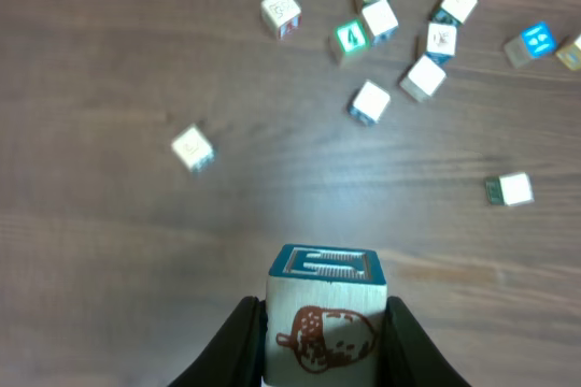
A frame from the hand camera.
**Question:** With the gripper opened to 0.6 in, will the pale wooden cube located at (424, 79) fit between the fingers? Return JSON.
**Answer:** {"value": false}

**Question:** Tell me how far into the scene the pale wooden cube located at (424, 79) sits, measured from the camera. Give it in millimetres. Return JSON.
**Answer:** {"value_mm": 364}

